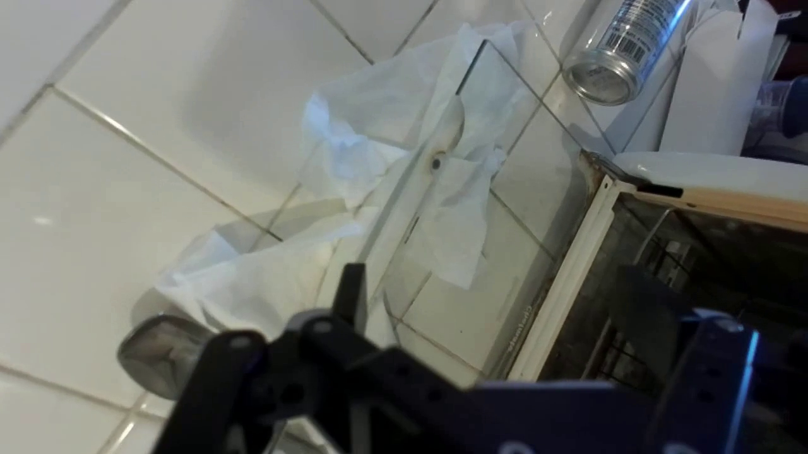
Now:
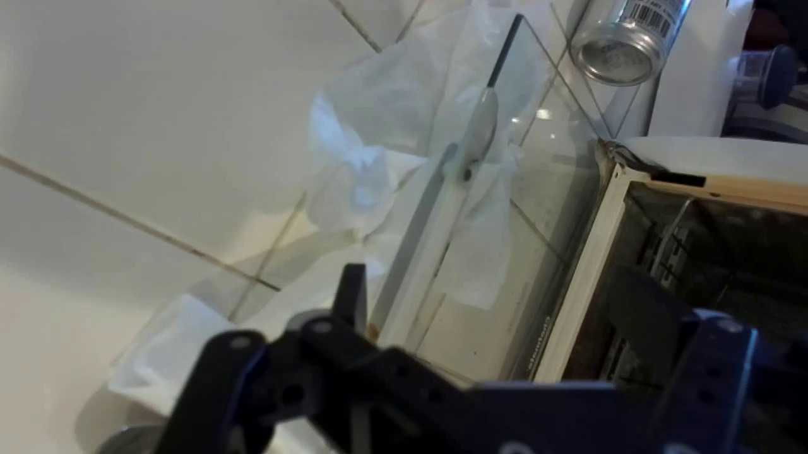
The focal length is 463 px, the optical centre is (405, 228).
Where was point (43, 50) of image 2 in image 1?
[135, 56]
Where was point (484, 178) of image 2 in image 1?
[458, 171]
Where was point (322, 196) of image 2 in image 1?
[315, 168]
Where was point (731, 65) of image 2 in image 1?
[748, 94]
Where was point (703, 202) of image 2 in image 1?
[685, 213]
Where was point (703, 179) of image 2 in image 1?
[680, 190]
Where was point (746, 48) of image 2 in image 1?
[776, 78]
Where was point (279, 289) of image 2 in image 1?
[282, 240]
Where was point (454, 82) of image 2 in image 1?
[437, 93]
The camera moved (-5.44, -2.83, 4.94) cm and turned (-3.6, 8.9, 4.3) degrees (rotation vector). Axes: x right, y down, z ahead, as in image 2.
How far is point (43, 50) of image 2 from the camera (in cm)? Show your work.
In image 1: (135, 56)
Lens distortion: small
Without the rotation = (135, 56) rotated by (3.6, -8.9, -4.3) degrees = (3, 26)
Parallax in x = 3 - 43 = -40 px
Pixels from centre = 3 - 405 = -402 px
Depth = (focal length × move right - pixels from centre × move ahead) / parallax = (463 × (-5.44) - (-402) × 4.94) / (-40) = (-2518.72 - (-1985.88)) / (-40) = -532.84 / (-40) = 13.3 cm
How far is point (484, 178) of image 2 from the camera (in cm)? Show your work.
In image 1: (458, 171)
Lens distortion: small
Without the rotation = (458, 171) rotated by (3.6, -8.9, -4.3) degrees = (381, 140)
Parallax in x = 381 - 484 = -103 px
Pixels from centre = 381 - 405 = -24 px
Depth = (focal length × move right - pixels from centre × move ahead) / parallax = (463 × (-5.44) - (-24) × 4.94) / (-103) = (-2518.72 - (-118.56)) / (-103) = -2400.16 / (-103) = 23.3 cm
